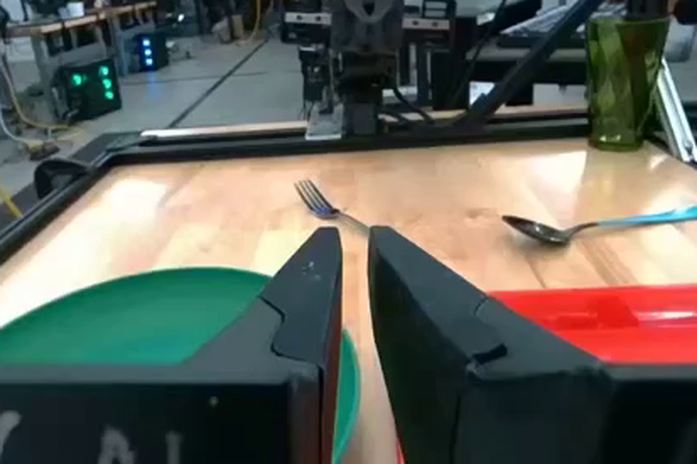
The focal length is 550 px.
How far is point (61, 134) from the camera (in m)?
4.020
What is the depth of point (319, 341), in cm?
6.5
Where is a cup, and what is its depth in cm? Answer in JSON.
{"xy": [625, 41], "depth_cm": 62.3}
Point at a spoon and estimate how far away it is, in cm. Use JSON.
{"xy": [549, 235], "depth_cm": 46.3}
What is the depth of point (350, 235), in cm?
52.3
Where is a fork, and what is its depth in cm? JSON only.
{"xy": [318, 203], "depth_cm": 59.5}
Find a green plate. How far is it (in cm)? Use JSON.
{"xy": [140, 319], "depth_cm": 39.0}
